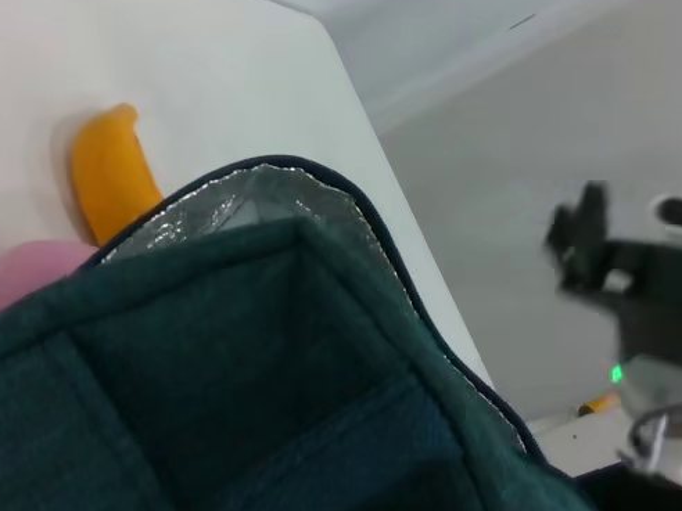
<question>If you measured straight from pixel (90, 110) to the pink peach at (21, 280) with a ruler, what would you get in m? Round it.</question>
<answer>0.14 meters</answer>
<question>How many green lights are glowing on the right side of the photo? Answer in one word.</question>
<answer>One</answer>
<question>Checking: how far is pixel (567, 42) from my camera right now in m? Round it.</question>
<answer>1.37 meters</answer>
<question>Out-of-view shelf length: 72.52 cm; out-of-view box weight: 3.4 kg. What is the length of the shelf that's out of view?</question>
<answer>72.52 cm</answer>
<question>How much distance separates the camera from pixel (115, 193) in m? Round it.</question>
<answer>0.42 meters</answer>
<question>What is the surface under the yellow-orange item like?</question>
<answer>It is a plain, smooth white surface.</answer>
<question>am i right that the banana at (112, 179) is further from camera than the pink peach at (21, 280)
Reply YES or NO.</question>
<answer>YES</answer>
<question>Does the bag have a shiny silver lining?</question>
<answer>Yes, it's shiny silver inside.</answer>
